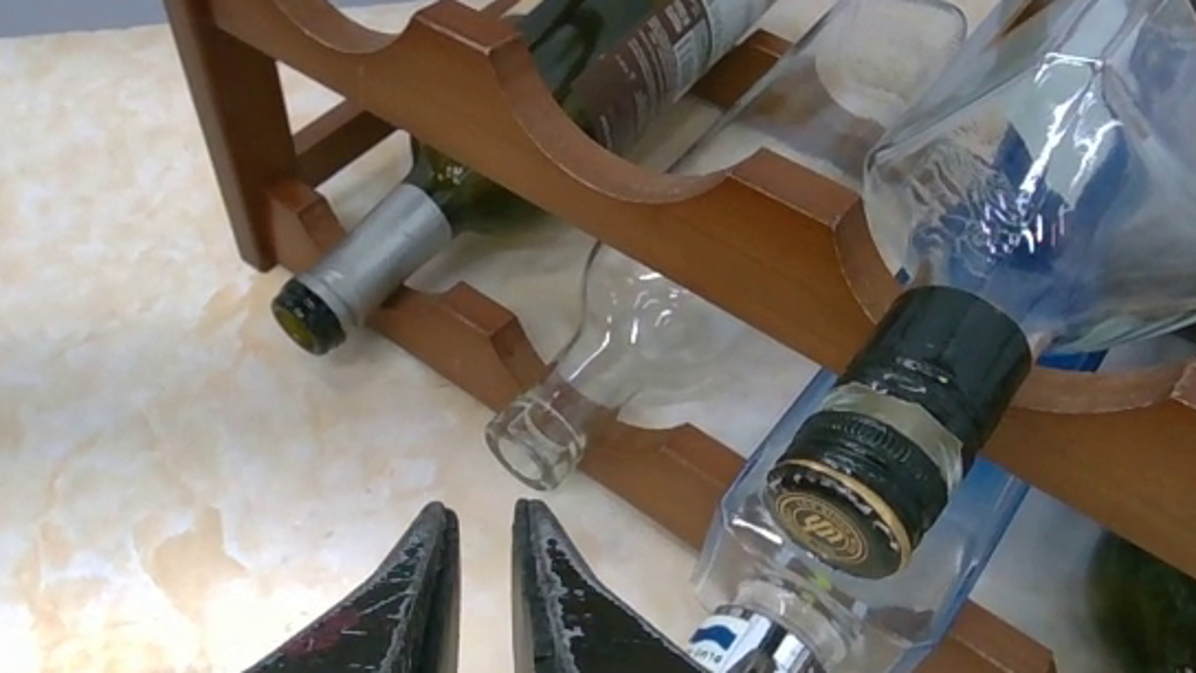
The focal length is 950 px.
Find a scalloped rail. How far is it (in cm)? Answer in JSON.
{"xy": [755, 232], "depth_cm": 21.4}
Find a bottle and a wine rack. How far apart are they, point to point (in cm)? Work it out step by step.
Bottle: pixel (1091, 168), depth ≈ 18.5 cm
Wine rack: pixel (1168, 451), depth ≈ 17.9 cm
Offset across the image ≈ 5.6 cm
Depth offset = 18.5 - 17.9 = 0.6 cm
Straight-line distance = √(offset across the image² + depth offset²) = √(5.6² + 0.6²) = 5.6 cm
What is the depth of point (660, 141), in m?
0.43
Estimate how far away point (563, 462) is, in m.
0.31
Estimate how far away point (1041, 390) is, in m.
0.19
